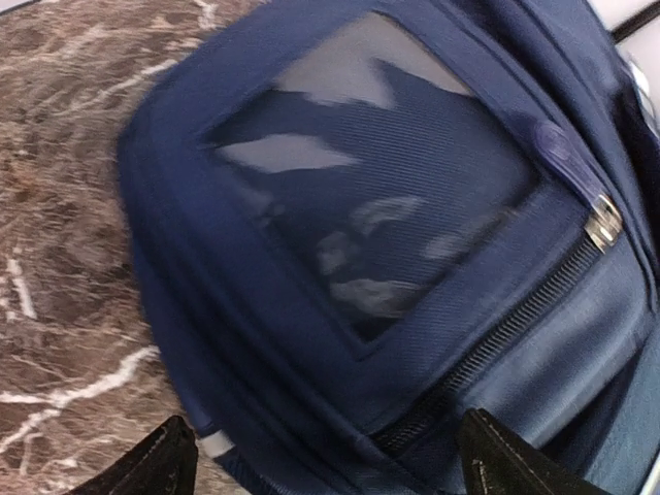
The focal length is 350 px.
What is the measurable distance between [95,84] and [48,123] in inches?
1.65

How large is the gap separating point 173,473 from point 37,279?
162 mm

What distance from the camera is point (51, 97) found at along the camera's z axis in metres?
0.18

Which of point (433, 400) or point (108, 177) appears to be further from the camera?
point (108, 177)

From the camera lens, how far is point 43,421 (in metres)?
0.15

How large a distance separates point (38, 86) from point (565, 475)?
1.075 ft

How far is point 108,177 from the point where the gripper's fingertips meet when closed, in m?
0.19

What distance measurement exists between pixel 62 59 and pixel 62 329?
7.57 inches

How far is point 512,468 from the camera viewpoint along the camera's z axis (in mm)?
60

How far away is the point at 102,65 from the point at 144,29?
44 mm

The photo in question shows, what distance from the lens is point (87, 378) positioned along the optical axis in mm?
161

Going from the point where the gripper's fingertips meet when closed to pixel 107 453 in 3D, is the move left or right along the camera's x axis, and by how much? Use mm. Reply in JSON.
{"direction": "left", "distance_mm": 126}

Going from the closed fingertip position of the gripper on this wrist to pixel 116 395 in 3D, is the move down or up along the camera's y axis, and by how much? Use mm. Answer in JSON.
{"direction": "down", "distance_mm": 28}

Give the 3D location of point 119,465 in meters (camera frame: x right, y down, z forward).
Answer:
(-0.046, 0.049, 0.061)

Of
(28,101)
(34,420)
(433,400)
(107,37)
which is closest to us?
(433,400)

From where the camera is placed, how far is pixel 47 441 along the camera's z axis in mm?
145

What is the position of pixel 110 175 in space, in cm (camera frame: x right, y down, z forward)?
(-12.8, -4.4, 18.6)

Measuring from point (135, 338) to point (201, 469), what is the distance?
85 millimetres

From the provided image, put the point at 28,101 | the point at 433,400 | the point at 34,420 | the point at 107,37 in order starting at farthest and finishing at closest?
1. the point at 107,37
2. the point at 28,101
3. the point at 34,420
4. the point at 433,400

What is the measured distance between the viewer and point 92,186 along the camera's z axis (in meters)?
0.18

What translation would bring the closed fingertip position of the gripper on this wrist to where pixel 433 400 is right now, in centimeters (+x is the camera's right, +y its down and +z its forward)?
(3.5, -0.4, 1.4)

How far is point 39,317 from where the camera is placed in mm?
159

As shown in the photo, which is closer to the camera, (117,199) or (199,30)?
(117,199)

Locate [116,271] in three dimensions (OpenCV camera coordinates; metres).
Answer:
(-0.117, 0.013, 0.178)

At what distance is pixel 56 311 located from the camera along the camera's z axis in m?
0.16

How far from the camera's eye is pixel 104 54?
7.74 inches

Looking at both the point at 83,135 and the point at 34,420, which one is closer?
the point at 34,420
